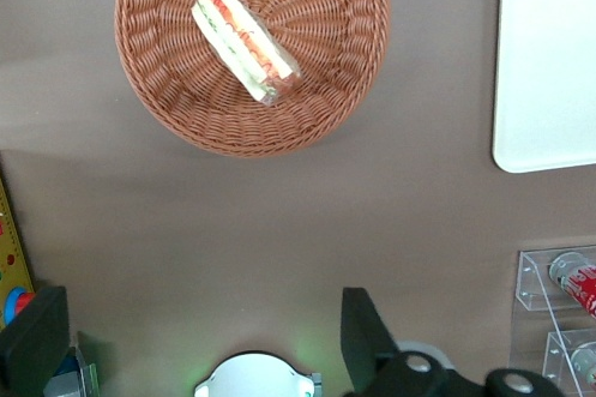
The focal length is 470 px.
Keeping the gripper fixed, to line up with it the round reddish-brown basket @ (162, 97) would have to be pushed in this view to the right.
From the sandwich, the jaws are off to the left as seen in the photo.
